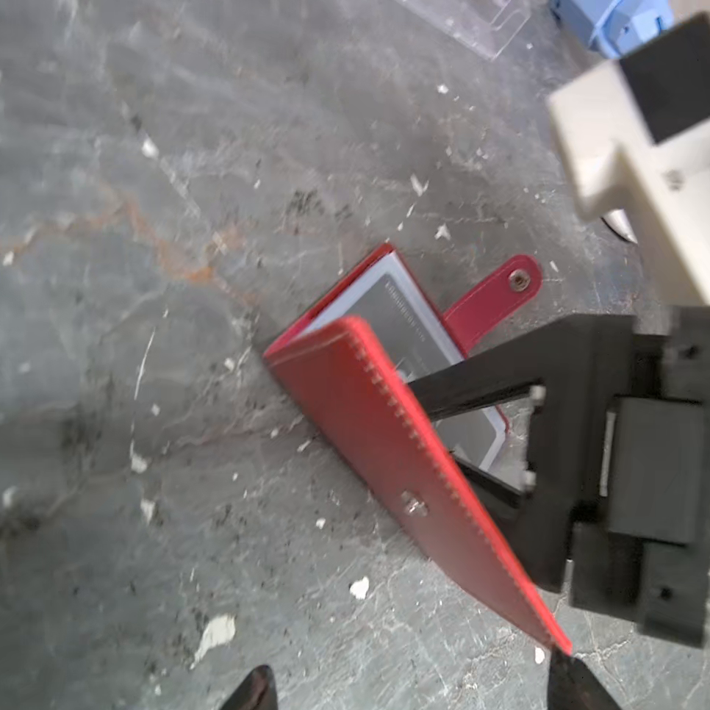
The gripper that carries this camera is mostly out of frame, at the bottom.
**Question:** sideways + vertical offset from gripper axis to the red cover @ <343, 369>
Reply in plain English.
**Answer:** 0.017 m left and 0.045 m up.

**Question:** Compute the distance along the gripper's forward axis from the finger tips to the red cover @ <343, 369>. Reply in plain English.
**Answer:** Something like 0.049 m.

